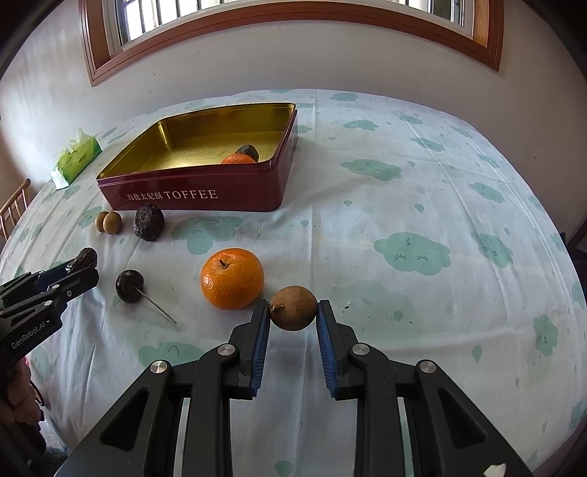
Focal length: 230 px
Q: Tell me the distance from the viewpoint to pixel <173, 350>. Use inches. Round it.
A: 5
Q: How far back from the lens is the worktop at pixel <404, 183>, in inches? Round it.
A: 9
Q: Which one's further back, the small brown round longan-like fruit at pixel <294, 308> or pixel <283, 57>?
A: pixel <283, 57>
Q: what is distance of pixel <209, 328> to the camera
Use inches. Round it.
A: 5
